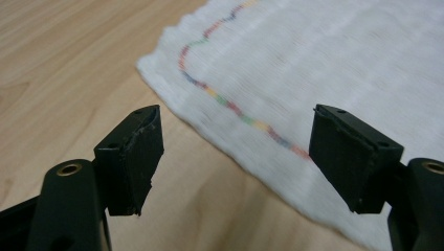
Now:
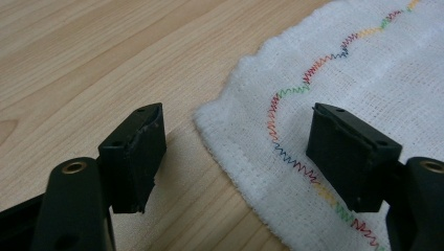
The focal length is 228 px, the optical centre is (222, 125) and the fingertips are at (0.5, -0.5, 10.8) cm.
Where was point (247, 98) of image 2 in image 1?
[167, 50]
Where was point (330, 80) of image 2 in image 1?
[221, 34]
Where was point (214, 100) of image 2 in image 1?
[148, 54]
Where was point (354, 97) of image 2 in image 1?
[235, 41]
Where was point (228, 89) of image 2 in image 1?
[157, 47]
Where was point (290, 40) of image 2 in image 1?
[198, 14]
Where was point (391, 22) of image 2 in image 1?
out of view
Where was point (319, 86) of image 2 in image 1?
[214, 38]
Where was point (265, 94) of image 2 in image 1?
[178, 46]
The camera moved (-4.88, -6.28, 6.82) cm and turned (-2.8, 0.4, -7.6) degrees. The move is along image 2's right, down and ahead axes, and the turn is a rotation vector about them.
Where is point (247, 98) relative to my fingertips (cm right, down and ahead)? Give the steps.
Same point in image 1: (167, 50)
Lens distortion: small
Without the rotation = (167, 50) rotated by (2.8, -0.4, 7.6) degrees = (176, 30)
Disparity in x = 176 - 247 = -71 px
Pixels from centre = 176 - 222 = -46 px
Depth = (focal length · move right - pixels from centre · move ahead) / disparity = (228 · (-4.88) - (-46) · 6.82) / (-71) = (-1112.64 - (-313.72)) / (-71) = -798.92 / (-71) = 11.3 cm
Right of the camera = (x - centre x) · depth / focal length = (247 - 222) · 11.3 / 228 = 1.2 cm
Down from the camera = (y - centre y) · depth / focal length = (98 - 125) · 11.3 / 228 = -1.3 cm
From the fingertips = (right, down, depth) - fingertips = (1.2, -1.3, 11.3) - (0.5, -0.5, 10.8) = (0.7, -0.8, 0.5) cm
Between the fingers? maybe
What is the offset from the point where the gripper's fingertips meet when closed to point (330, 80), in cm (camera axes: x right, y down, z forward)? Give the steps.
Same point in image 1: (221, 34)
Lens distortion: small
Without the rotation = (221, 34) rotated by (2.8, -0.4, 7.6) degrees = (232, 21)
Disparity in x = 232 - 330 = -98 px
Pixels from centre = 232 - 222 = 10 px
Depth = (focal length · move right - pixels from centre · move ahead) / disparity = (228 · (-4.88) - 10 · 6.82) / (-98) = (-1112.64 - 68.2) / (-98) = -1180.84 / (-98) = 12.0 cm
Right of the camera = (x - centre x) · depth / focal length = (330 - 222) · 12.0 / 228 = 5.7 cm
Down from the camera = (y - centre y) · depth / focal length = (80 - 125) · 12.0 / 228 = -2.4 cm
From the fingertips = (right, down, depth) - fingertips = (5.7, -2.4, 12.0) - (0.5, -0.5, 10.8) = (5.2, -1.9, 1.2) cm
Between the fingers? no
